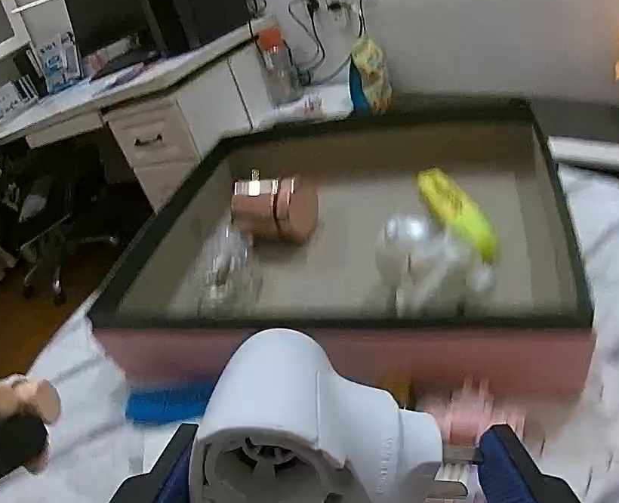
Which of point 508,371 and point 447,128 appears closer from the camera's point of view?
point 508,371

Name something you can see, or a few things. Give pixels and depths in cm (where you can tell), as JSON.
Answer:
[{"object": "pink case", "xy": [275, 208], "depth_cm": 32.4}, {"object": "white toy", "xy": [434, 257], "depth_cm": 21.9}, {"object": "shallow pink-sided box", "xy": [351, 351], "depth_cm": 20.8}, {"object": "white plastic fitting", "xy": [297, 467]}]

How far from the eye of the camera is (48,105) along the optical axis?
167.0cm

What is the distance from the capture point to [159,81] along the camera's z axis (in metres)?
1.084

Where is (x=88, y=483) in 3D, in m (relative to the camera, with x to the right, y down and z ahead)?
(-0.132, 0.129, 0.225)

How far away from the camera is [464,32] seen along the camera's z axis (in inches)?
46.05

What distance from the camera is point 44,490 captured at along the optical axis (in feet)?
0.745

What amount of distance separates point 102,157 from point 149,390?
2.191 meters

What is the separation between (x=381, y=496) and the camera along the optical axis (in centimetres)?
8.5

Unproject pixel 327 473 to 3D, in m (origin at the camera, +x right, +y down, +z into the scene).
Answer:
(0.003, 0.043, 0.083)

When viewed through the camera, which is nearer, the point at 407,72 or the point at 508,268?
the point at 508,268

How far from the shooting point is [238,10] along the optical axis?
130.6 centimetres

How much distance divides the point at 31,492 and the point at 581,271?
334 mm

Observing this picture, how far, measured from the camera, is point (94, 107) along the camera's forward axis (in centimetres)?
123.0

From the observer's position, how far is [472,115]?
1.136 ft

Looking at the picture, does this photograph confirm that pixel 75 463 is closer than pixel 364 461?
No

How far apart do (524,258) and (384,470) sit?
22.1cm

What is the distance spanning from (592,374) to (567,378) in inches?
1.07
